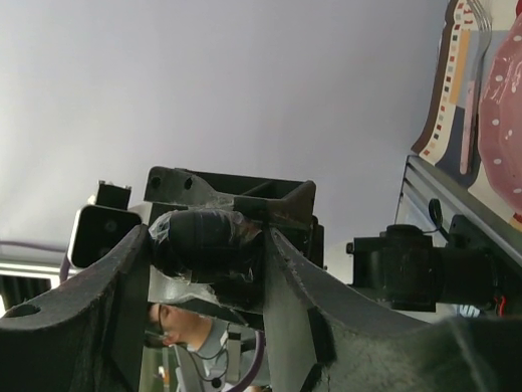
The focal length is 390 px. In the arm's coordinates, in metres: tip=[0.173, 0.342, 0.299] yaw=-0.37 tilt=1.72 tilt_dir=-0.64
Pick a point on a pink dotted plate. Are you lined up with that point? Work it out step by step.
Pink dotted plate: pixel (510, 102)
Where the gripper would land if it went straight down: right of the image
Gap right in the image ≈ 0.309 m (as if seen from straight overhead; perspective puts the point's pixel left of the landing spot)
Gap up in the image ≈ 0.055 m
Image right, in the arm's axes = (cos(yaw), sin(yaw)) = (cos(-0.37), sin(-0.37)) = (0.932, -0.362)
Image up, in the arm's axes = (-sin(yaw), cos(yaw)) = (0.362, 0.932)
Move = gap right × image right + gap up × image up = 0.309 × (0.932, -0.362) + 0.055 × (0.362, 0.932) = (0.308, -0.061) m
Target = tip + move = (0.173, 0.342) + (0.308, -0.061) = (0.481, 0.281) m
Length of the move = √(0.308² + (-0.061)²) = 0.314 m
Lined up (within 0.02 m)? 0.314 ≥ 0.02, so no
